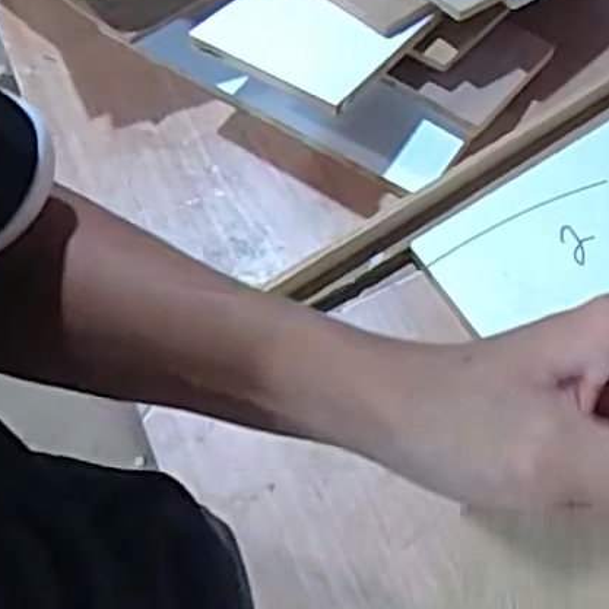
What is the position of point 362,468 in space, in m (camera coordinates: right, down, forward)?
(0.052, 0.129, 0.738)

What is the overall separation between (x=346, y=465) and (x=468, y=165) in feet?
0.96

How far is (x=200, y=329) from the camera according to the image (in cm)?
33.5

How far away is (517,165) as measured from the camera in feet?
2.67

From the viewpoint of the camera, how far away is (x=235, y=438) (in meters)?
0.75

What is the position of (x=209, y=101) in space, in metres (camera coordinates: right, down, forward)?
(-0.098, -0.213, 0.890)

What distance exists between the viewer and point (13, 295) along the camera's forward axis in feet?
1.23

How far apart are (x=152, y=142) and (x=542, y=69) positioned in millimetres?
419

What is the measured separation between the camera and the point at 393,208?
0.81 m

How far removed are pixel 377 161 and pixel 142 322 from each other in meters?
0.53

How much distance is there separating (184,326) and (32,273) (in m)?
0.07

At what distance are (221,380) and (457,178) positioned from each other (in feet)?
1.72

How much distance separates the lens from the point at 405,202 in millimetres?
805

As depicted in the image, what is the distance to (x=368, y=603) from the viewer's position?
0.70 metres

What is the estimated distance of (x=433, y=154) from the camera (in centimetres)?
83.7

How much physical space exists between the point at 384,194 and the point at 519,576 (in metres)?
0.60

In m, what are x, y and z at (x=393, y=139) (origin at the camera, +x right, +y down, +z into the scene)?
(0.088, -0.166, 0.838)

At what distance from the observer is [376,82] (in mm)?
831

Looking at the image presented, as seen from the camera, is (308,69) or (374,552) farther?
(308,69)
